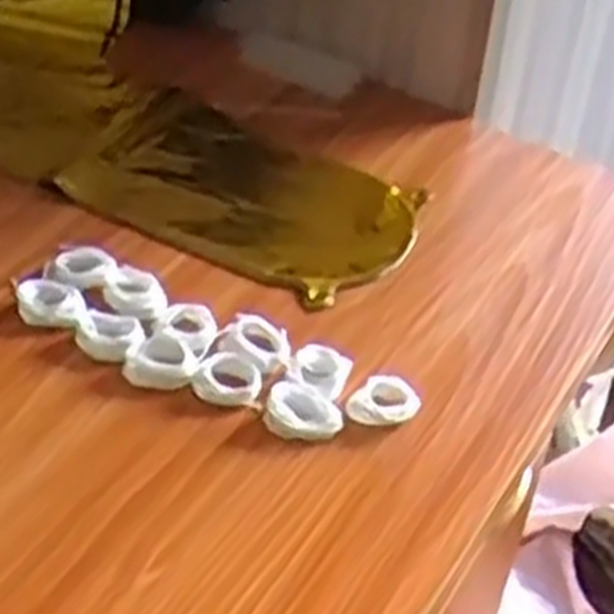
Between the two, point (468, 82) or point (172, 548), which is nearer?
point (172, 548)

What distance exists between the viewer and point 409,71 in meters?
0.74

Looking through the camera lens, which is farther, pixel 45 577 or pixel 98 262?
pixel 98 262

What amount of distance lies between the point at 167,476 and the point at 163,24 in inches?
15.37

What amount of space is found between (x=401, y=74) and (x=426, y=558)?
0.36 meters

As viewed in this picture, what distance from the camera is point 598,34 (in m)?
0.99

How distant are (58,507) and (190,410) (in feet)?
0.25

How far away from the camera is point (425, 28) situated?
72.4cm

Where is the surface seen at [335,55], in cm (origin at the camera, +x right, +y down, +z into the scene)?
(1.8, -16.1, 75.3)

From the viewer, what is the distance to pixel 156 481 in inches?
19.57

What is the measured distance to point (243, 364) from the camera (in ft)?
1.78

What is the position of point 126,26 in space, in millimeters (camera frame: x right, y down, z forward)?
(-122, -189, 795)

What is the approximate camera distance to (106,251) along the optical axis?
59.6 centimetres

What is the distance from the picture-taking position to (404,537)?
0.48 metres

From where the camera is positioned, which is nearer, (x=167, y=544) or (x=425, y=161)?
(x=167, y=544)

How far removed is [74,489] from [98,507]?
14 millimetres

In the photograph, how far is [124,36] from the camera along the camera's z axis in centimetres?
79.8

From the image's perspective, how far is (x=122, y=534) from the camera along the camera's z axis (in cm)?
47.8

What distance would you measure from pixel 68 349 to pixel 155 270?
70 mm

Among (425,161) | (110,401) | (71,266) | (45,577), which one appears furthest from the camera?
(425,161)

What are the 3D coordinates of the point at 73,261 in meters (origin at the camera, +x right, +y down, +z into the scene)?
(-0.117, -0.023, 0.590)

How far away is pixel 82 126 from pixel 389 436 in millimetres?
310

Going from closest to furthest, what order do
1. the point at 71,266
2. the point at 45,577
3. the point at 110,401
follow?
the point at 45,577 → the point at 110,401 → the point at 71,266
